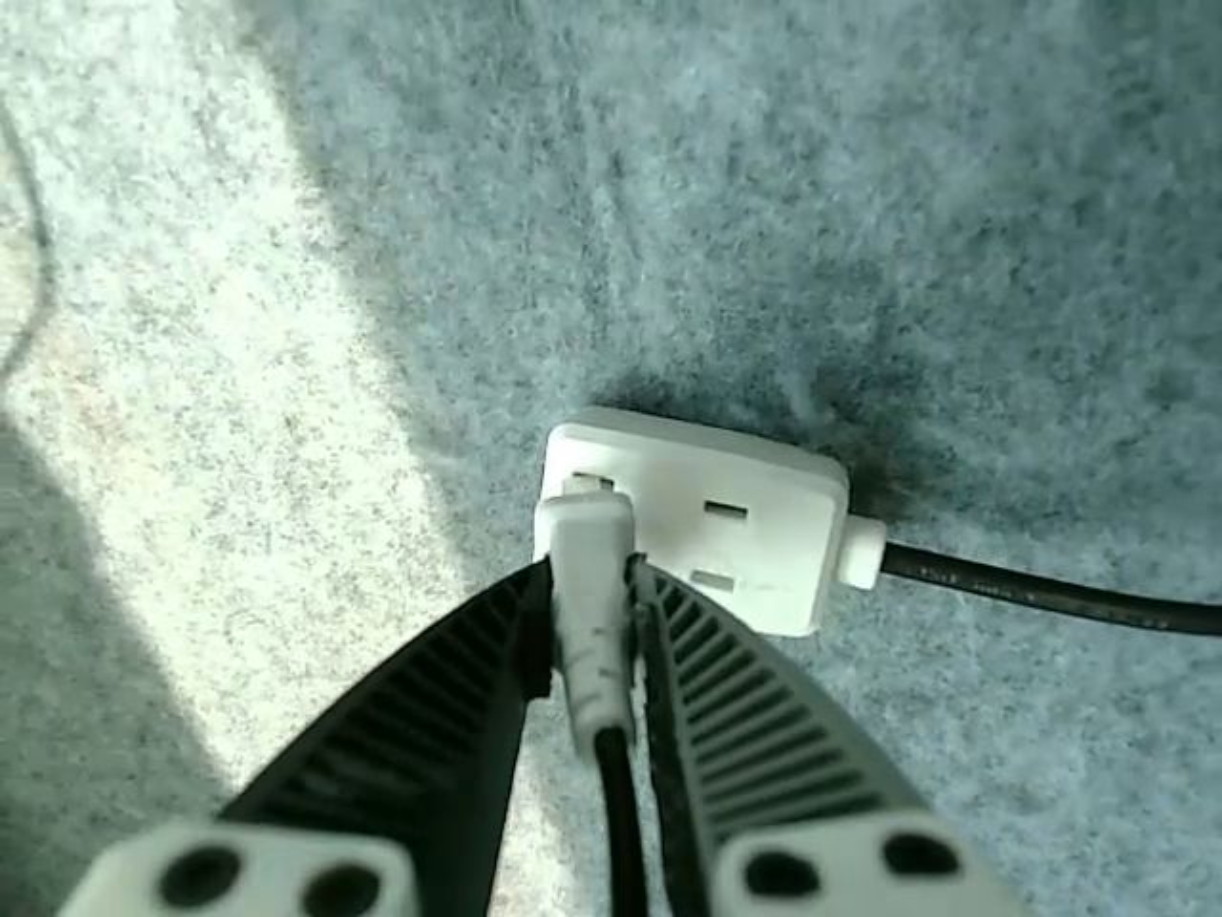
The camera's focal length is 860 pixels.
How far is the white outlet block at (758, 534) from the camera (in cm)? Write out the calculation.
Actual span ≈ 6.0 cm
Endpoints: (542, 480), (877, 564)
Span in pixels = √((877 − 542)² + (564 − 480)²) = 345 px
Depth = focal length × actual span / span in pixels = 860 × 6.0 / 345 = 15.0 cm
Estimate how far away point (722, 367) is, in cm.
14.1
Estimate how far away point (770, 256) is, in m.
0.132
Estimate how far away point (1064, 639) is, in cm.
15.3
